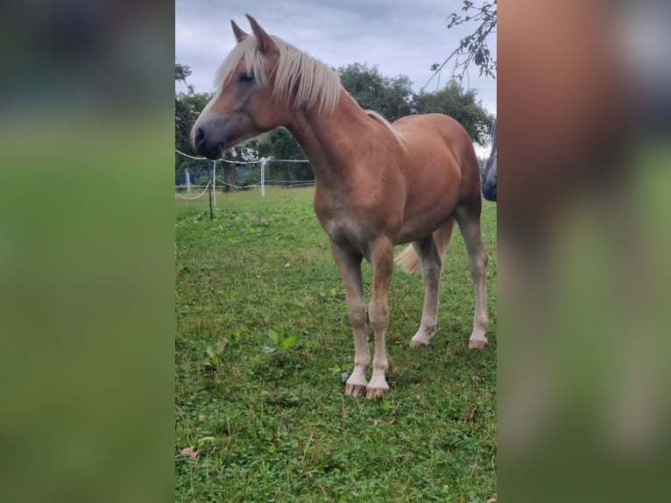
**How far does the horse @ (359, 183) extend at its longest (cm)?**
208cm

**the depth at the horse @ (359, 183) (cm)?**
352cm

